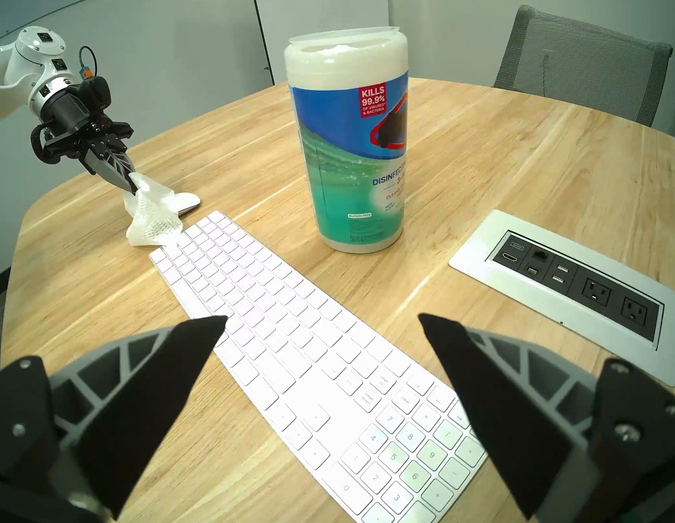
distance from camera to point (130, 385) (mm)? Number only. 65
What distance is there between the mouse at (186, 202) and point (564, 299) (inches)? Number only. 19.6
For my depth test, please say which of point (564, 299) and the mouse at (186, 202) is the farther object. mouse at (186, 202)
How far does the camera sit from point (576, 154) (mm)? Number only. 465
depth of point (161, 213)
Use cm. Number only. 41.1
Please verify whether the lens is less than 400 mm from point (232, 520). Yep
